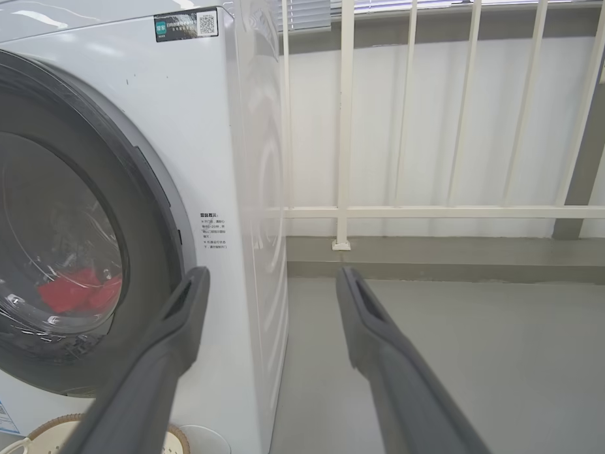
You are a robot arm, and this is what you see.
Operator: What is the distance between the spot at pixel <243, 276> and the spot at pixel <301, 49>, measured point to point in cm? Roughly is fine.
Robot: About 91 cm.
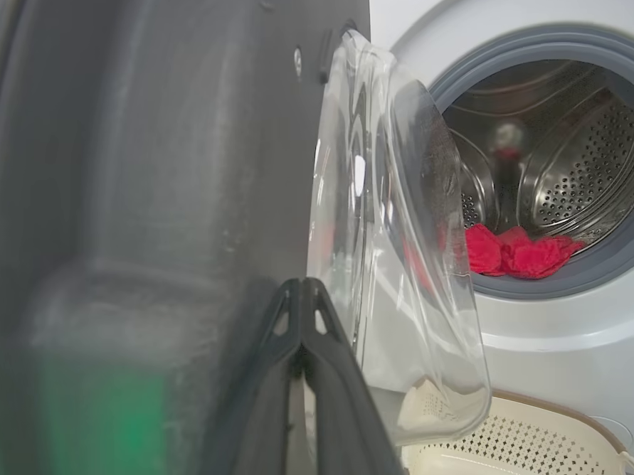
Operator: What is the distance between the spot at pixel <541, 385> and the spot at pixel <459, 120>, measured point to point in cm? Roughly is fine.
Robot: About 50 cm.
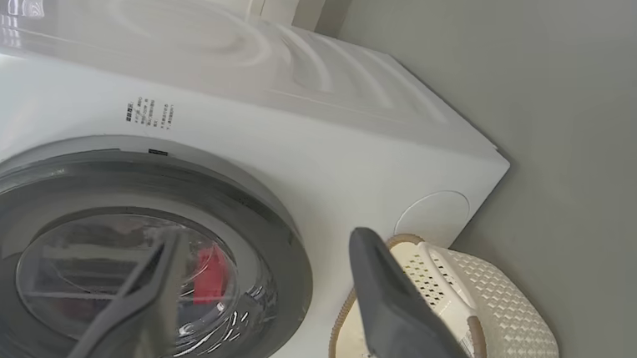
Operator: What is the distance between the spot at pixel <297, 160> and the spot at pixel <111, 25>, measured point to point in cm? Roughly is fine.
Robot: About 27 cm.
